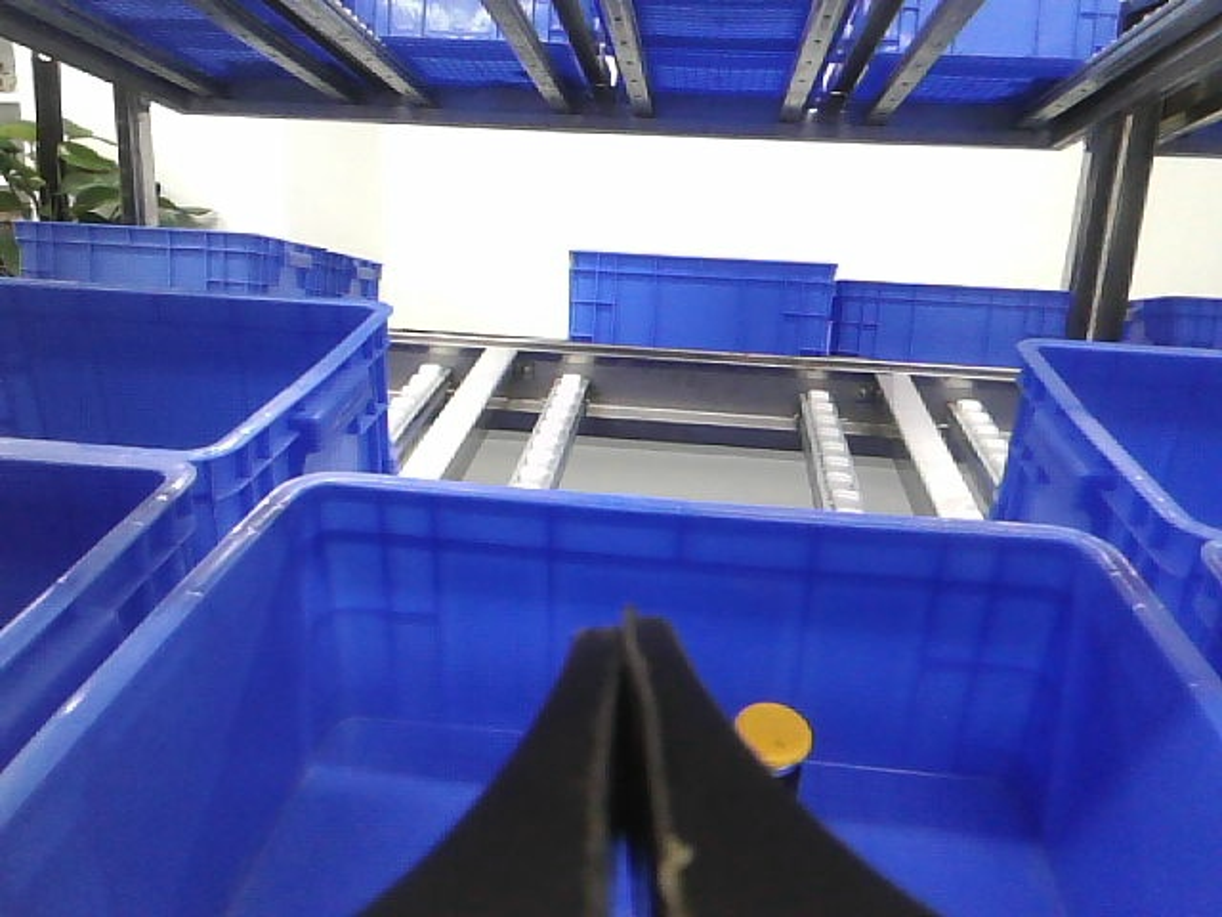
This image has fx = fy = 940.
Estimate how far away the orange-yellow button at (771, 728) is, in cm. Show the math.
Actual size ≈ 3.8 cm
Edges: (748, 705), (805, 762)
Apparent size = sqrt((805 - 748)^2 + (762 - 705)^2) = 81 px
Depth = focal length * actual size / apparent size = 940 * 3.8 / 81 = 44.1 cm
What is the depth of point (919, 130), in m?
2.00
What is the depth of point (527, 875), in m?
0.07
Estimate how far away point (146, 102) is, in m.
2.02
